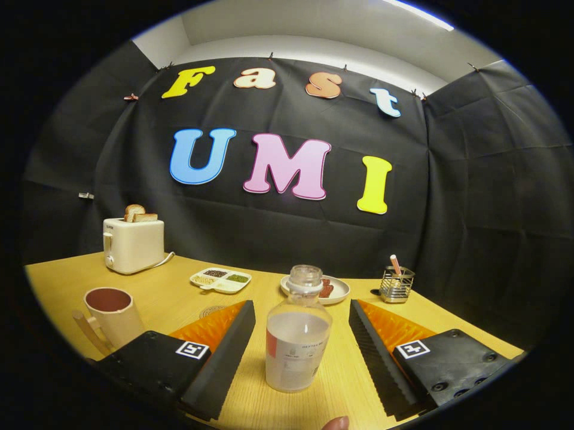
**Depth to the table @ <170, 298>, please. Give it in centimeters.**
33.2 cm

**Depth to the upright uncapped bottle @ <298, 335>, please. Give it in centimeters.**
13.0 cm

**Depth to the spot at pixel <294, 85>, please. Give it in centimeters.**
83.6 cm

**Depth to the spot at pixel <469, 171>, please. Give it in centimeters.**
58.2 cm

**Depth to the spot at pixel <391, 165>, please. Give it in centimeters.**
81.5 cm

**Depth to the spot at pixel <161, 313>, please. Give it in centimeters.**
27.0 cm

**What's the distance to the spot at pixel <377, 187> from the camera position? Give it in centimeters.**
80.7 cm

